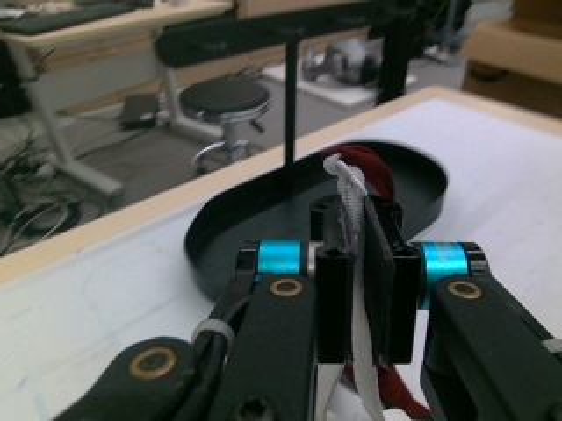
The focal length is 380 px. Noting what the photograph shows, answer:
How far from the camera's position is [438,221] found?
38.7 centimetres

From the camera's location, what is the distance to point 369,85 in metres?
2.482

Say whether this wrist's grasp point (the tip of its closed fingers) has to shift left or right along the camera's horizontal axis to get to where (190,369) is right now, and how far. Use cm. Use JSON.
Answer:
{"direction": "left", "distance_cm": 3.4}

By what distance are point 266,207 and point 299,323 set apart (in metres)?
0.356

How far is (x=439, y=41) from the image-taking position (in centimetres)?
328.0

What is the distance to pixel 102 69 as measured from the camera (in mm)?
1723

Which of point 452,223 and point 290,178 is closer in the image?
point 452,223

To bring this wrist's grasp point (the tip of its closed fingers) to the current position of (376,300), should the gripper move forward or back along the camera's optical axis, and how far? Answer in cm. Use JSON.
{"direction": "back", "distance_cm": 2.8}

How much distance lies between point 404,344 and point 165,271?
303mm

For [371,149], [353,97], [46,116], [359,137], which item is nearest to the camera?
[371,149]

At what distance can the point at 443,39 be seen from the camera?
3.259 metres

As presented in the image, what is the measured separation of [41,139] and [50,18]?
898 millimetres

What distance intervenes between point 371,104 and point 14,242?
1.912 m

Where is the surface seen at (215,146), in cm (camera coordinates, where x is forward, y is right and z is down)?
(165.2, -27.5, -27.4)

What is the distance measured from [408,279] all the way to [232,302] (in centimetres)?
3.6

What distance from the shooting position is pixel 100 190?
1582 millimetres

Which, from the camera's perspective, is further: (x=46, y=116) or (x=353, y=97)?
(x=353, y=97)

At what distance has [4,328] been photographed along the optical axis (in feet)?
1.030

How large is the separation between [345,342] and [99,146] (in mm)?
2200

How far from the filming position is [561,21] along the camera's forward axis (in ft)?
5.285

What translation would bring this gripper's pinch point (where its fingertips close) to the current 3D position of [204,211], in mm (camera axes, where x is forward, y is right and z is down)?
(262, -93, -5)

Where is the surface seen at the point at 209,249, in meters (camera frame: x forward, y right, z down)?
(0.369, -0.066, 0.038)

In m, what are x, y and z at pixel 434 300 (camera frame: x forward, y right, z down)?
(0.069, 0.029, 0.017)

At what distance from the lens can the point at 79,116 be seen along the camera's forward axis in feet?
7.741

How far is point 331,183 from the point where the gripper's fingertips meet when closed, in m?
0.347

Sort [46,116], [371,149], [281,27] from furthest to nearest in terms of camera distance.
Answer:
1. [46,116]
2. [371,149]
3. [281,27]

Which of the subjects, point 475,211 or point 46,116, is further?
point 46,116
